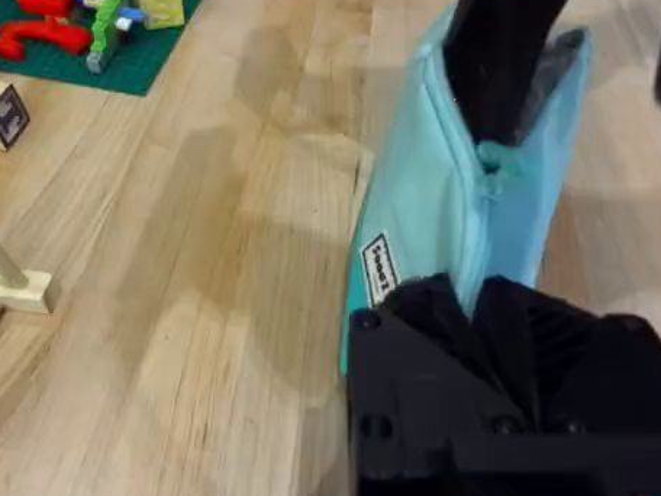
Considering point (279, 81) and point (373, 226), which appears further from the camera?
point (279, 81)

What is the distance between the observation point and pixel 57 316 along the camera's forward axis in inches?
10.38

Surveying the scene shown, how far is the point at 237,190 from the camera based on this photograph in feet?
1.04

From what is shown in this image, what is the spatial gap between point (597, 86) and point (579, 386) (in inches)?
14.06

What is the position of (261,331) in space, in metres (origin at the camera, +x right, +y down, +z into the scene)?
(-0.035, 0.042, 0.267)

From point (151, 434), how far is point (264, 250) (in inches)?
4.31

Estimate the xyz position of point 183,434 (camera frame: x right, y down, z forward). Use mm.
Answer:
(-65, 83, 236)

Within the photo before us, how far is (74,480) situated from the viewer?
0.22m

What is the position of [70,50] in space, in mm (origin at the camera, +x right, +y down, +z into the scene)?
(-179, -137, 368)

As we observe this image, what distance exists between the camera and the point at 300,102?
0.37m

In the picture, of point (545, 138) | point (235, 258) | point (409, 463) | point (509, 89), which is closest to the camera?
point (409, 463)

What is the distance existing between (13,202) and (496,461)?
11.96 inches

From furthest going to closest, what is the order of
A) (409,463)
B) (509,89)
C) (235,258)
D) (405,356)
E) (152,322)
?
(235,258)
(152,322)
(509,89)
(405,356)
(409,463)

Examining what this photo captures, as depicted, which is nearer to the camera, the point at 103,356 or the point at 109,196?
the point at 103,356

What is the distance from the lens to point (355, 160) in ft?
1.11

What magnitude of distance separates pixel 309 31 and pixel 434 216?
26.0 cm

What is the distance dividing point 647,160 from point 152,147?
33.1 cm

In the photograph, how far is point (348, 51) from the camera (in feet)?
1.33

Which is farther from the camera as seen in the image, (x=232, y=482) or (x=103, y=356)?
(x=103, y=356)

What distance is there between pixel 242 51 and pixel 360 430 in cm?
34.8

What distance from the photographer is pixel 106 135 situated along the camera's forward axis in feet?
1.10

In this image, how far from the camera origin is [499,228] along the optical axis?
0.21m

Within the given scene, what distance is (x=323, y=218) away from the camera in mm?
311
